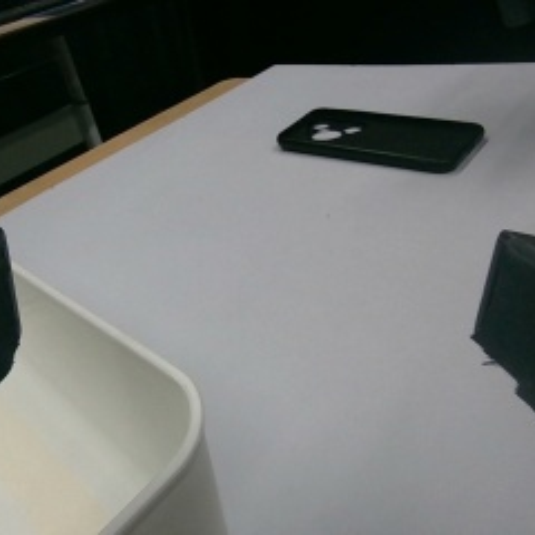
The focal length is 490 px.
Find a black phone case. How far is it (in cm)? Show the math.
Pixel: (382, 139)
Endpoints: (284, 130), (473, 150)
Size in the image = √((473 − 284)² + (150 − 130)²) = 190 px
True size ≈ 17.2 cm
Depth = focal length × true size / size in the image = 490 × 17.2 / 190 = 44.4 cm
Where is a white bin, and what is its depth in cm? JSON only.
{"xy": [110, 446], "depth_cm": 21.7}
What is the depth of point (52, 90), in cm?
211.8
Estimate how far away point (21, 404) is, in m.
0.258
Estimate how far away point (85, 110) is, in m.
1.828
